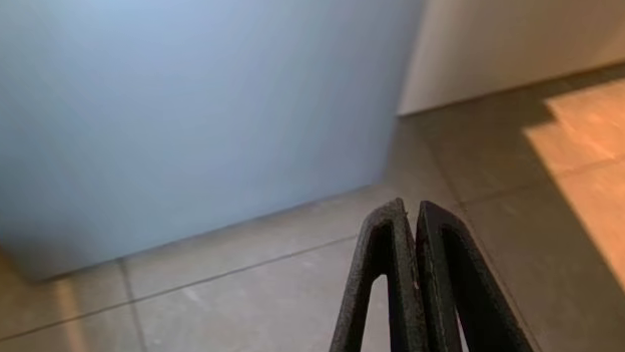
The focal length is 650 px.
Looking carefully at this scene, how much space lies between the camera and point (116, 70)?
75.2 cm

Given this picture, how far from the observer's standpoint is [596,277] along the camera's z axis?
43.74 inches

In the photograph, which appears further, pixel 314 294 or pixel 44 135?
pixel 314 294

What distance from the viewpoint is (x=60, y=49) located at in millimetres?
702

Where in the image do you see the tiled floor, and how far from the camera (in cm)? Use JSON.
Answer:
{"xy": [235, 330], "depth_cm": 103.1}

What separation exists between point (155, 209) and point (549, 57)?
2.445 ft

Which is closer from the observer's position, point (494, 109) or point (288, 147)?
point (288, 147)

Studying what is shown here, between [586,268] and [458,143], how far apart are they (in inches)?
13.36

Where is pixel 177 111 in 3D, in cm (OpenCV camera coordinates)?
(-16.8, -7.8, 83.5)

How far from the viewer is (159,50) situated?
75.0 cm

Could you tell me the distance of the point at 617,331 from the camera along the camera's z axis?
105.4 centimetres

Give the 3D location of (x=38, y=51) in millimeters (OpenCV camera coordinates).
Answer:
(-279, -125, 695)

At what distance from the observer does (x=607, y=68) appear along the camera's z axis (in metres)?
1.405

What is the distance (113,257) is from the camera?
1057mm

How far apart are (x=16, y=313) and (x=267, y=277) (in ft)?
1.309

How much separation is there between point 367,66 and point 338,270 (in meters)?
0.369

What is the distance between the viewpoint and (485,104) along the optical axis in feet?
4.344
